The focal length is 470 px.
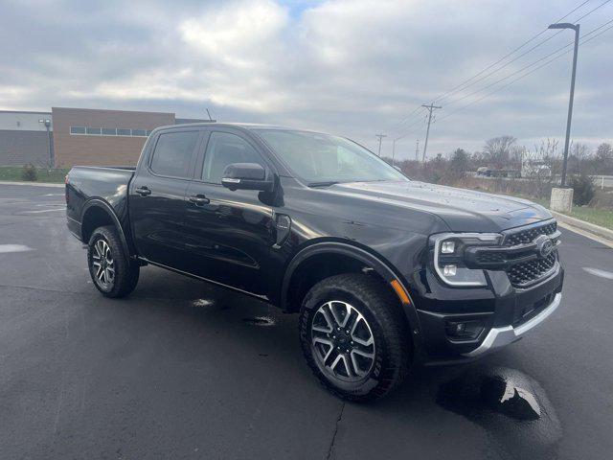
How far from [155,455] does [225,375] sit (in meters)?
1.00

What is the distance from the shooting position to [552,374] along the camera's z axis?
3736mm

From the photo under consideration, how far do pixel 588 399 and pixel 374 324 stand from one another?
171 centimetres

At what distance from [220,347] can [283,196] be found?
148 centimetres

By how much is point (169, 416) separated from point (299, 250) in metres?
1.40

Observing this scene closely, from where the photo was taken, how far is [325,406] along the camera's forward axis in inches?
126

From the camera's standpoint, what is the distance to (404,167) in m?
40.5

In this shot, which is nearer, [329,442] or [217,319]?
[329,442]

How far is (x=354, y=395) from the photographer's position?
10.5 feet

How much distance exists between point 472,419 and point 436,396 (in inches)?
13.2

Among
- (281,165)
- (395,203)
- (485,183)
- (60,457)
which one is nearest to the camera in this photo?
(60,457)

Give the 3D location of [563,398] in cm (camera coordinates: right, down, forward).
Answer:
(184, 120, 337)

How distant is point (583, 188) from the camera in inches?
867

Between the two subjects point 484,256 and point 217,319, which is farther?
point 217,319

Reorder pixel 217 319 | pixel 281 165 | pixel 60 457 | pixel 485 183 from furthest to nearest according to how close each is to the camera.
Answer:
pixel 485 183 > pixel 217 319 > pixel 281 165 > pixel 60 457

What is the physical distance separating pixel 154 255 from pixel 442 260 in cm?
303

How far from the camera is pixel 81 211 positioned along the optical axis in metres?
5.59

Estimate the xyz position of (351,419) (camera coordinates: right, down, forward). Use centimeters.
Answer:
(29, 122, 305)

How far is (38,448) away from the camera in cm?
267

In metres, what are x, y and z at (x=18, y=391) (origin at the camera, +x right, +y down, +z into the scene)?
(-2.00, 1.12, 3.29)

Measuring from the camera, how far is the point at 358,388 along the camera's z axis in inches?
125

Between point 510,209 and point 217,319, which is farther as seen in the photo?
point 217,319

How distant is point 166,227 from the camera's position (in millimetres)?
4504
